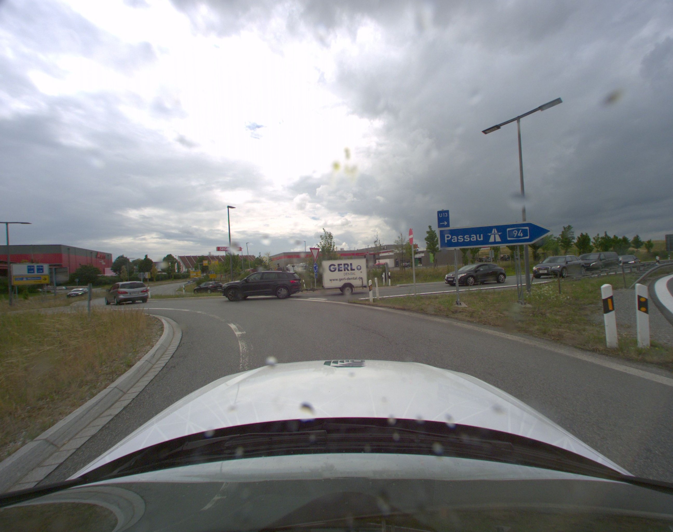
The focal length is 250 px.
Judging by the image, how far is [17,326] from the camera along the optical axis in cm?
641

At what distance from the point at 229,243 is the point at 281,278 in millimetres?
8324

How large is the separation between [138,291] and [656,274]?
34.4 meters

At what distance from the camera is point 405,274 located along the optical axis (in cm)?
3164

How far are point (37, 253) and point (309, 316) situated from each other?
321 ft

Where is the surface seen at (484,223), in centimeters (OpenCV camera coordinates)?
(513, -144, 900)

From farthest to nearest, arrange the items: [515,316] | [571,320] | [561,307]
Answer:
[561,307] → [515,316] → [571,320]

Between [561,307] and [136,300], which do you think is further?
[136,300]

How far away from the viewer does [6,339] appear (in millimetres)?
5520

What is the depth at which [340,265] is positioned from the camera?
1502 cm

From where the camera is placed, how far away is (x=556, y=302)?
26.4ft

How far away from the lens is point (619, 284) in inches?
474

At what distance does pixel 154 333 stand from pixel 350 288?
33.1 feet

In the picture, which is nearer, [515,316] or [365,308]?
[515,316]

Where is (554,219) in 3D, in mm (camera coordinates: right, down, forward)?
(6781, -1402, 8015)

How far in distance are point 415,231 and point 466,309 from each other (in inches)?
126

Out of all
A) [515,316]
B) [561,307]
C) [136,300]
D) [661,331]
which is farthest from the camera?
[136,300]

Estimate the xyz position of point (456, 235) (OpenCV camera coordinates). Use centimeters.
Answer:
(414, -102, 905)

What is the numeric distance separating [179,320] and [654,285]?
62.7 ft

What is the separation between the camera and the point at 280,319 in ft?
25.1

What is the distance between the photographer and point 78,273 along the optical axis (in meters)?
64.6

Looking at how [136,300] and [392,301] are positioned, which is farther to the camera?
[136,300]

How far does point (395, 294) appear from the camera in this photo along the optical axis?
12.9 m
